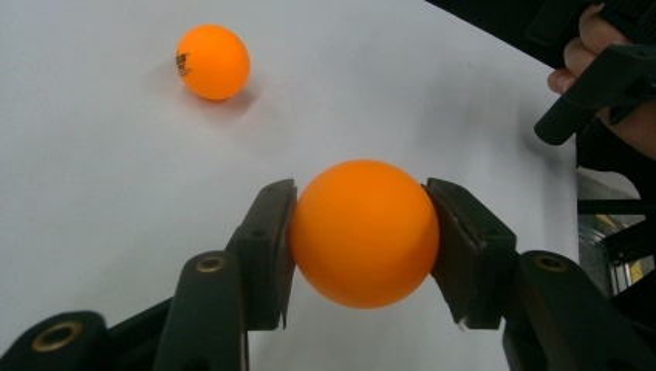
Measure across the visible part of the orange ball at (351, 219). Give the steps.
True size ≈ 3.2 cm
Endpoints: (312, 180), (417, 285)
Apparent size = √((417 − 312)² + (285 − 180)²) = 148 px
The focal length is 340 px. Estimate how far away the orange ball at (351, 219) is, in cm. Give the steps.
Distance = focal length × true size ÷ apparent size = 340 × 3.2 ÷ 148 = 7.4 cm
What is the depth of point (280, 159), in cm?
18.9
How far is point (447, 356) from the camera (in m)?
0.153
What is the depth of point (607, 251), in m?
1.119
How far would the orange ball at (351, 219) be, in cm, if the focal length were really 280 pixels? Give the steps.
Distance = focal length × true size ÷ apparent size = 280 × 3.2 ÷ 148 = 6.1 cm
